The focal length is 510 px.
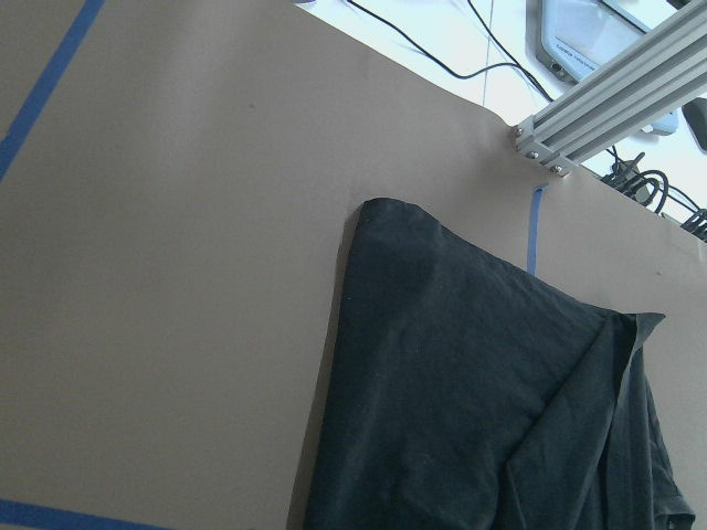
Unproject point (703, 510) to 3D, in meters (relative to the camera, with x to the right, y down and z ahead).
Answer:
(0.327, 0.228, 0.477)

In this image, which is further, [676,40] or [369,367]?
[676,40]

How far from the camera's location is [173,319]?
308mm

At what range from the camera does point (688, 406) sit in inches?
20.29

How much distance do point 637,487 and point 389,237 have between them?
30.1 cm

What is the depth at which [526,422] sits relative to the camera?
0.407m

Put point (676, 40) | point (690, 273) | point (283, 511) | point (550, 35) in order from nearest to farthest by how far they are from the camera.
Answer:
point (283, 511) → point (676, 40) → point (690, 273) → point (550, 35)

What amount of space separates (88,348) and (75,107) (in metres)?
0.151

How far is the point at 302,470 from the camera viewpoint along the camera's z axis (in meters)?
0.316

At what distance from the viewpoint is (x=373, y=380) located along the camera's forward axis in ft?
1.152

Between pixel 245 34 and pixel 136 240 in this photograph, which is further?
pixel 245 34

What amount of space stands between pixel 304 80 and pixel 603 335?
35.2cm

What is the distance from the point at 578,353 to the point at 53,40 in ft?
1.539

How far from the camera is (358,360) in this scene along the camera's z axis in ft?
1.150

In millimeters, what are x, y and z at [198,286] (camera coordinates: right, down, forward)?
(-97, 12, 321)

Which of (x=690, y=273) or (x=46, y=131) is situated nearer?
(x=46, y=131)

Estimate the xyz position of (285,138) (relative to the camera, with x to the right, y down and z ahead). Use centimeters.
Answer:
(-5.1, -9.7, 38.6)

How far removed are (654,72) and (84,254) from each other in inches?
16.81

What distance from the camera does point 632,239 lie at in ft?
1.827

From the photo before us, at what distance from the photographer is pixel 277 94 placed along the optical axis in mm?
395

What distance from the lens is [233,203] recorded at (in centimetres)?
35.0

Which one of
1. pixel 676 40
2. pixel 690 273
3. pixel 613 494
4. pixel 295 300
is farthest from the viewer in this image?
pixel 690 273

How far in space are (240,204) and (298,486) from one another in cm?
18.6
